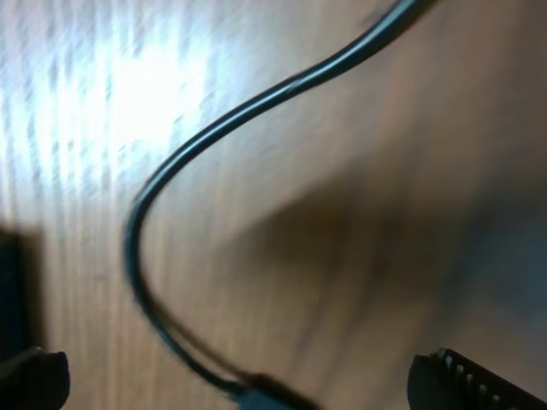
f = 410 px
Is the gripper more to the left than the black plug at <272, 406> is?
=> Yes.
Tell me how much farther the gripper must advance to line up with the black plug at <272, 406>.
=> 38 mm.
